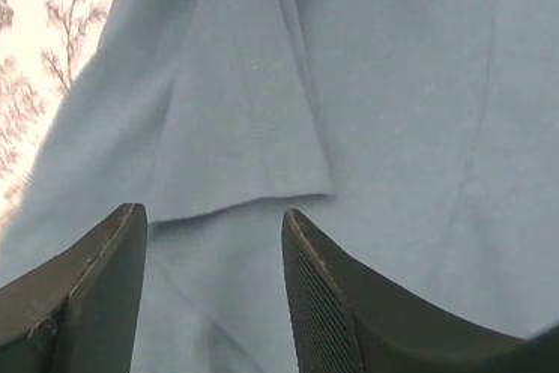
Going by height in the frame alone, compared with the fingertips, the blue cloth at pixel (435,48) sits higher.
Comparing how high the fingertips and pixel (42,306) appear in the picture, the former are higher.
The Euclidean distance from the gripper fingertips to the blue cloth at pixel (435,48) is 136 mm.
